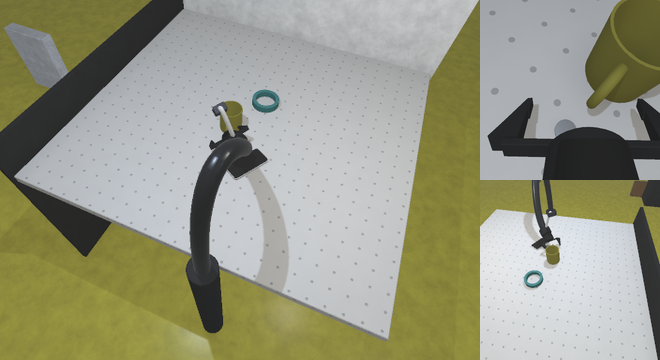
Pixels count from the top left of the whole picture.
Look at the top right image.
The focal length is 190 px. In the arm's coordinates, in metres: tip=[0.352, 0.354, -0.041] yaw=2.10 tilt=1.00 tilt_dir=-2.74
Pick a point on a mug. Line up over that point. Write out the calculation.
Mug: at (647, 41)
Where the gripper would land if lowered vertically: (577, 110)
Gap right in the image ≈ 0.078 m
Gap up in the image ≈ 0.077 m
Image right, in the arm's axes = (cos(yaw), sin(yaw)) = (cos(2.10), sin(2.10)) = (-0.505, 0.863)
Image up, in the arm's axes = (-sin(yaw), cos(yaw)) = (-0.863, -0.505)
Move = gap right × image right + gap up × image up = 0.078 × (-0.505, 0.863) + 0.077 × (-0.863, -0.505) = (-0.106, 0.028) m
Target = tip + move = (0.352, 0.354) + (-0.106, 0.028) = (0.246, 0.382) m
Distance to move = √((-0.106)² + 0.028²) = 0.110 m
Lined up to begin with (within 0.02 m)? 0.110 ≥ 0.02, so no
